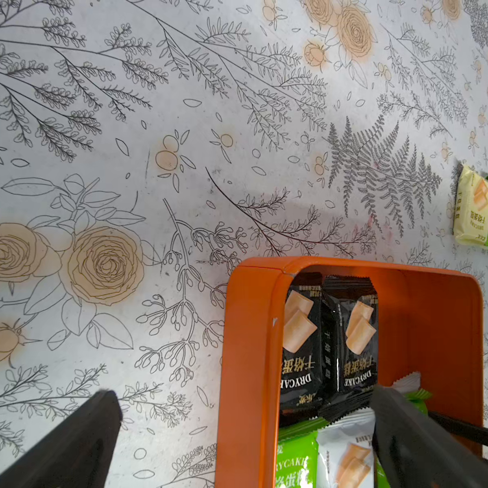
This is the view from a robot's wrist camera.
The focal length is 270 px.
**Question:** To place the pale yellow packet at the horizontal centre of the image, should we move it left or right?
**Answer:** left

**Question:** Advancing 3 inches: do the gripper fingertips pass the orange plastic storage box @ [429, 300]? Yes or no?
**Answer:** no

**Question:** Tell me if the orange plastic storage box @ [429, 300] is on the right or left side of the gripper as shown in the photo.
**Answer:** right

**Question:** Would moving the gripper ahead by 20 inches carry its fingertips past the pale yellow packet? Yes or no?
**Answer:** yes

